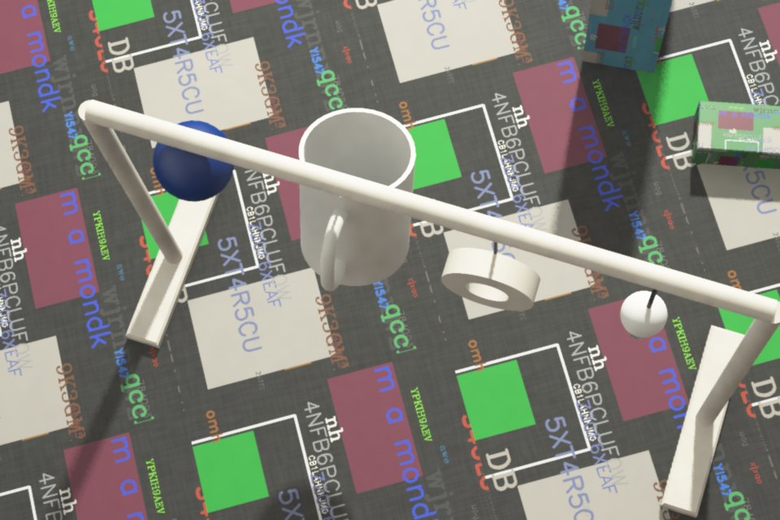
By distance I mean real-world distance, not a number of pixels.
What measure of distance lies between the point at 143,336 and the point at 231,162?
1.117 ft

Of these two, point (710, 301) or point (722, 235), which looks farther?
point (722, 235)

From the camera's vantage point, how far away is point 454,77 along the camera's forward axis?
141.6 cm

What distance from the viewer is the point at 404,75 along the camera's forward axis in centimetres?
142.0

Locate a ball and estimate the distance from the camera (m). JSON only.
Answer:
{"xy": [191, 168], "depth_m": 1.063}

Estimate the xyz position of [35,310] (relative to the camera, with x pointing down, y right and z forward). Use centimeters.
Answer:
(4.5, -31.1, 136.8)

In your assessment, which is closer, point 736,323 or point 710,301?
point 710,301

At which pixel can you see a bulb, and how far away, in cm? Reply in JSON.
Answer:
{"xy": [643, 316], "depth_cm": 106.7}

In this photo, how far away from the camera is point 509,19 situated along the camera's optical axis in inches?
56.37

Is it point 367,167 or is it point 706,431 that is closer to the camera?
point 367,167

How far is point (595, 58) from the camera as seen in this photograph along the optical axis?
140.3 cm

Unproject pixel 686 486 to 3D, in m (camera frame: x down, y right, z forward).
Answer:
(0.185, 0.243, 1.278)

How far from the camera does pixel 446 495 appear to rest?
1.298 metres

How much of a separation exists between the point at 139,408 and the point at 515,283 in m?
0.418

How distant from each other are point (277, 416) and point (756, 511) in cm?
40.5

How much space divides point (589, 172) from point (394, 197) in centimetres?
39.7

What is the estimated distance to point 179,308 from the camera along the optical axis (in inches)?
53.60

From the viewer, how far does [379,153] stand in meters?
1.136

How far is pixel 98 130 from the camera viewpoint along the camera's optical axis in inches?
42.51
